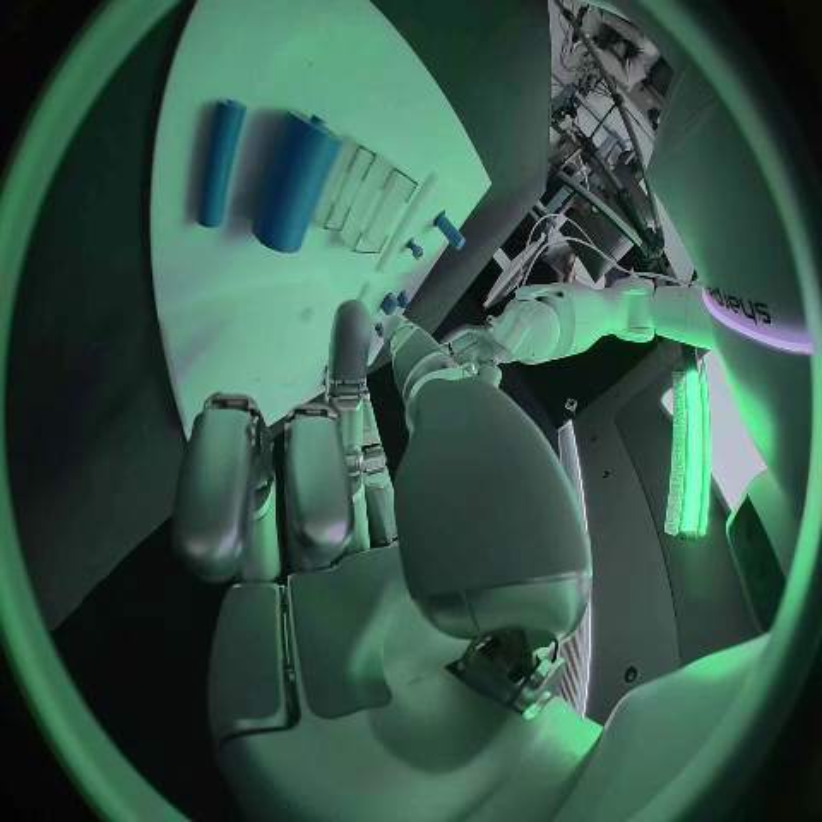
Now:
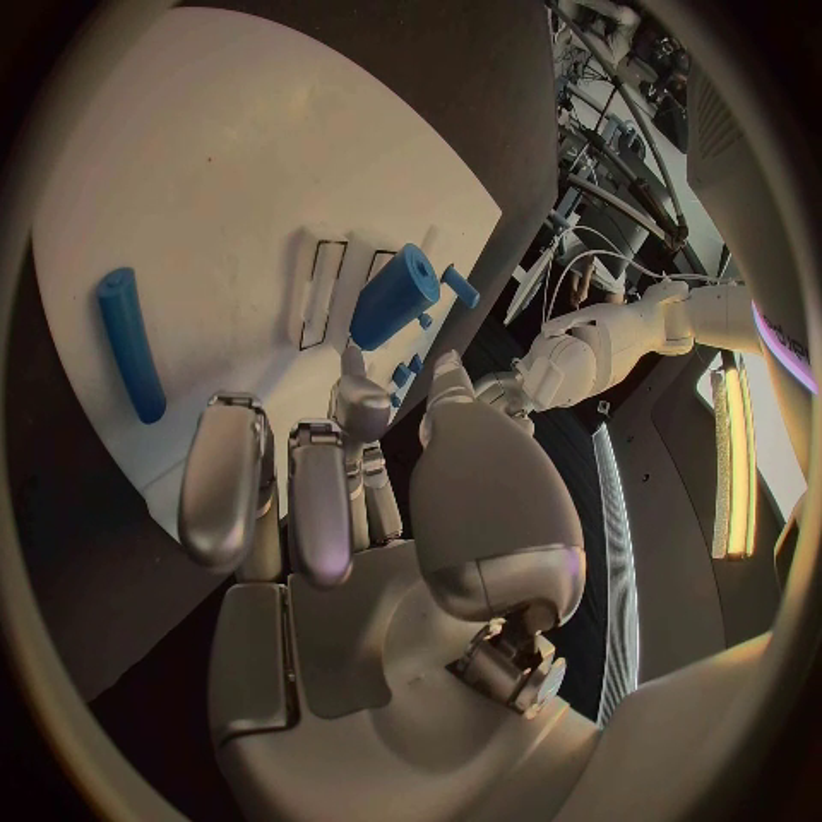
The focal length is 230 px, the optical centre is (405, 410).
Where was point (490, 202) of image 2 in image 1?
[482, 171]
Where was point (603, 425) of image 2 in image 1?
[569, 422]
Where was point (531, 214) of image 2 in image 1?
[518, 198]
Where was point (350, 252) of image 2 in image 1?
[375, 163]
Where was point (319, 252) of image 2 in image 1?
[357, 153]
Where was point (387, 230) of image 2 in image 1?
[401, 161]
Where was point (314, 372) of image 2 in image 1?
[324, 263]
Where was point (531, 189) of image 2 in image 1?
[520, 172]
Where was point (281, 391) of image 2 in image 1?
[296, 268]
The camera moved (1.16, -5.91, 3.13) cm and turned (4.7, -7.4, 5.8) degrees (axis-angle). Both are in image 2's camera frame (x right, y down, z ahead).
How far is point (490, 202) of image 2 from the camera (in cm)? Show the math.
Same point in image 1: (482, 171)
Lens distortion: too large to triangulate
Depth by eye ≈ 20.3 cm
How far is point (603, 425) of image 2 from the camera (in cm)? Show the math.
Same point in image 1: (569, 422)
Lens distortion: too large to triangulate
Depth by eye ≈ 227.2 cm
